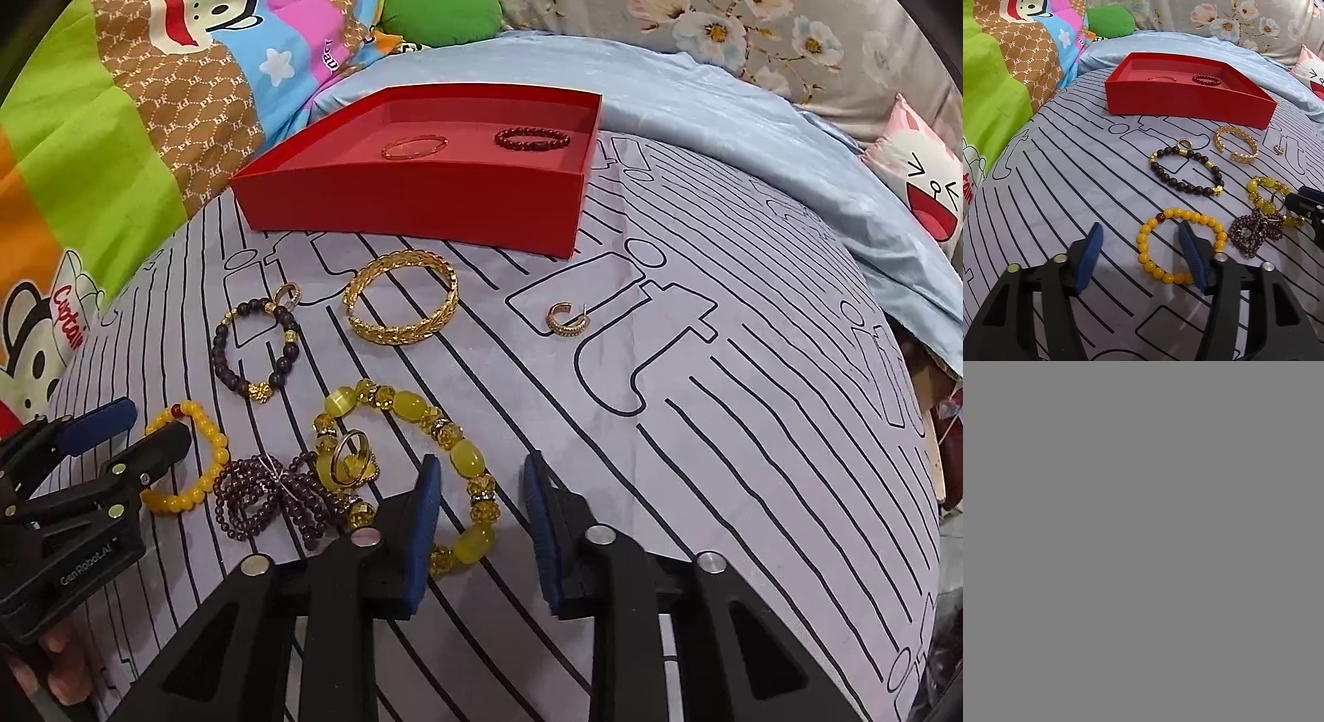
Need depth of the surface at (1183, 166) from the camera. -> It's about 6.5 inches away.
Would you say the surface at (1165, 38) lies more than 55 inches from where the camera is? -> no
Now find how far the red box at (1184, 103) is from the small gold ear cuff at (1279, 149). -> About 6.1 inches apart.
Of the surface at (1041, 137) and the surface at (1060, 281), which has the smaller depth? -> I'd say the surface at (1060, 281).
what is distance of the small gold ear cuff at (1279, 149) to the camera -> Roughly 7.4 inches.
